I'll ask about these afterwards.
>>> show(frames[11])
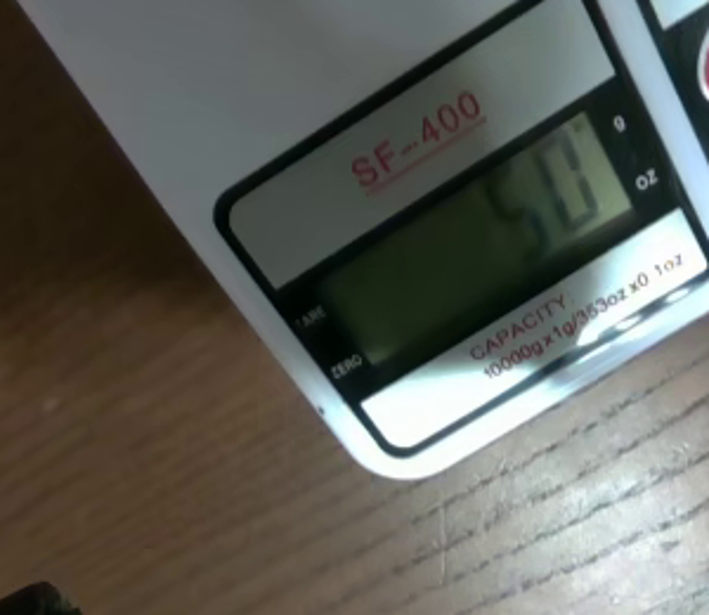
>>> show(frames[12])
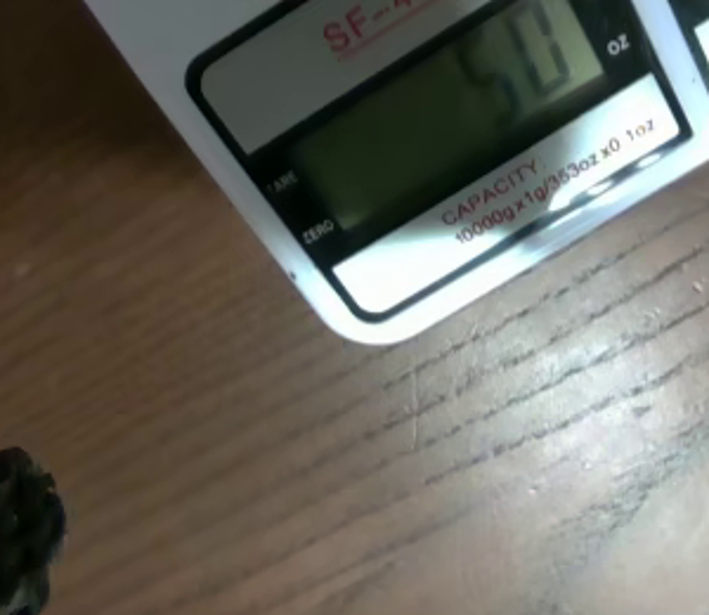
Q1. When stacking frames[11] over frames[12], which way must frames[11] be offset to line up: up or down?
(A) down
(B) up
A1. (B)

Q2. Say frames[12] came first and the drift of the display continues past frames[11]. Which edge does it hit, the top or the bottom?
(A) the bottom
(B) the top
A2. (A)

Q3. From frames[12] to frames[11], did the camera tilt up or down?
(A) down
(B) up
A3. (B)

